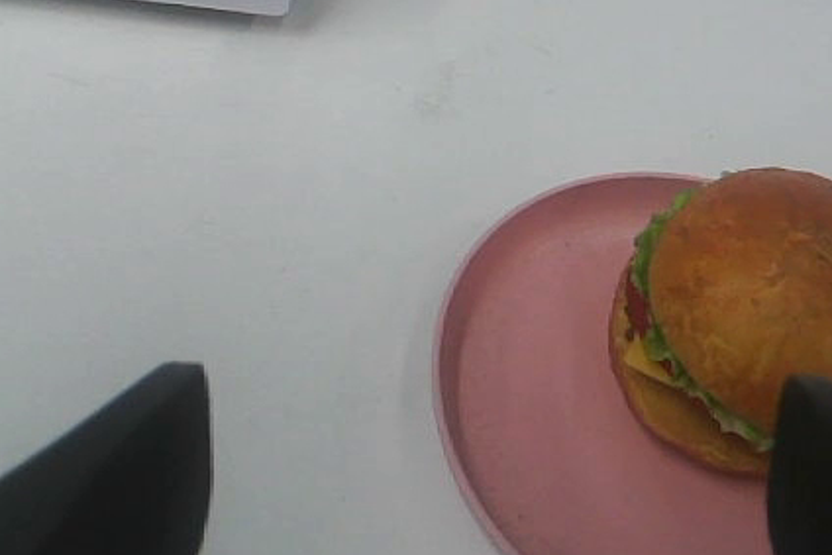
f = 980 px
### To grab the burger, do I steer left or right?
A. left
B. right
B

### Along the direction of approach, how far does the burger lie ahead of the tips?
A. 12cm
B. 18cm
B

